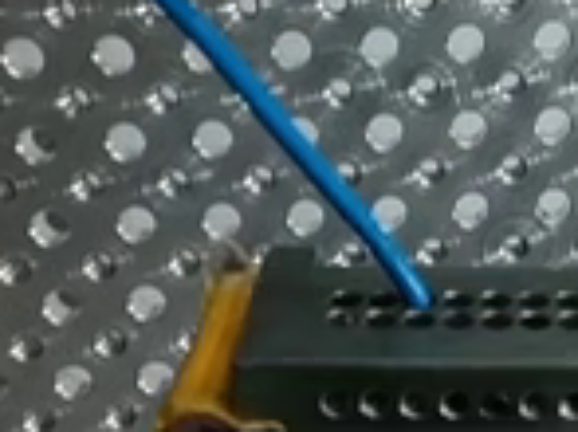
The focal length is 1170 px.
i need the depth for the point at x=481, y=88
In inches, please. Number only.
10.7

please estimate depth for the point at x=108, y=13
In inches, please. Number only.
10.8

Determine whether the point at x=198, y=265 is positioned at a distance of less than 5in from the camera.
no

At what distance from the camera does the point at x=143, y=225 appear in inches? Number only.
11.4

What's the depth to the point at x=33, y=17 in inches? Number only.
10.9

Check: the point at x=198, y=68 nearer than 30in to camera?
yes

What depth would a depth sensor at the camera report for the point at x=29, y=371 in inches? Number only.
11.9

